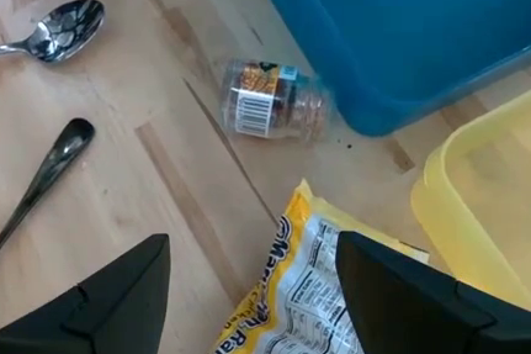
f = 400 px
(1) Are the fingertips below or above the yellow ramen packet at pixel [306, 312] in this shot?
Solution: Above
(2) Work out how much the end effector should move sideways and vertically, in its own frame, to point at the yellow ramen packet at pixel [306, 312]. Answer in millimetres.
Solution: Right 25 millimetres; down 56 millimetres
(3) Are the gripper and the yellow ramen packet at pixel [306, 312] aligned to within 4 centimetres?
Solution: No
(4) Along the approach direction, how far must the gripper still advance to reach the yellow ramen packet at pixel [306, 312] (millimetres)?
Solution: 48 millimetres
